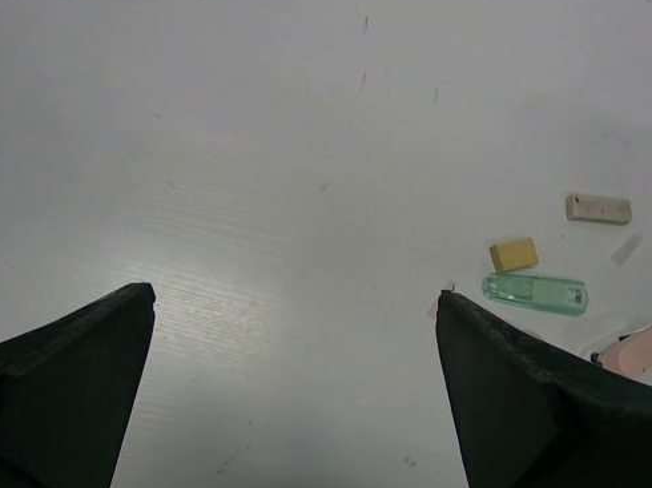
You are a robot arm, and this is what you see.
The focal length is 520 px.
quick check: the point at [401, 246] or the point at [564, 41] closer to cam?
The closer one is the point at [401, 246].
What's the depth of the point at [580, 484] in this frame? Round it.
Depth: 7 cm.
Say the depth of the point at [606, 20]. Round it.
Looks like 50 cm.
